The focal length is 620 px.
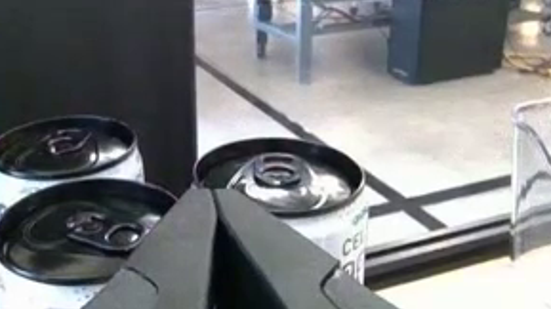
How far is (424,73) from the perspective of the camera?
373.1 centimetres

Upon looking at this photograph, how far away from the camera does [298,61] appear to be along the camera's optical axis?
406.2cm

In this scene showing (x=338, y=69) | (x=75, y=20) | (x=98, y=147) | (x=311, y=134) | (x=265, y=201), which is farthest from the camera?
(x=338, y=69)

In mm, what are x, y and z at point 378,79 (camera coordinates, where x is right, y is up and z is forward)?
(598, 456, 3846)

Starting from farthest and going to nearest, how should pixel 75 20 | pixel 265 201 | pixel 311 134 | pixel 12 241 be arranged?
pixel 311 134, pixel 75 20, pixel 265 201, pixel 12 241

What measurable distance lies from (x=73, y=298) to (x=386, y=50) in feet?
13.692

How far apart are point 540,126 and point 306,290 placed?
370 mm

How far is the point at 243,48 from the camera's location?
428.0cm

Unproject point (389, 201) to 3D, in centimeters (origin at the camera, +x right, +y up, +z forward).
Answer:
(42.5, -17.5, 250.9)

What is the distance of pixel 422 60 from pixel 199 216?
373.6 centimetres

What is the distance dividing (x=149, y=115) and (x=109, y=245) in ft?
2.371

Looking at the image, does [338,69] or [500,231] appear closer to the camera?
[500,231]

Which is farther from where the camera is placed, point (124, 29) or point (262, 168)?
point (124, 29)

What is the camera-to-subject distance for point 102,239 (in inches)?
6.65

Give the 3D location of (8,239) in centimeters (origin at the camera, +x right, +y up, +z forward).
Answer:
(-7.7, -2.5, 17.0)

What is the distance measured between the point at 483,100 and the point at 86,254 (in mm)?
3565

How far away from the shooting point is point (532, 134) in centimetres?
39.0

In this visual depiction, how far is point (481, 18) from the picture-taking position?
3.730 m

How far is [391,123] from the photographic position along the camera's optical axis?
126.85 inches

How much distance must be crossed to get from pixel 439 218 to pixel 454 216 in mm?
58

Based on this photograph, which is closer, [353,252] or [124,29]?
[353,252]

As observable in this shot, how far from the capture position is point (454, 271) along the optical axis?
421 mm

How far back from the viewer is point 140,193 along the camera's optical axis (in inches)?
7.51
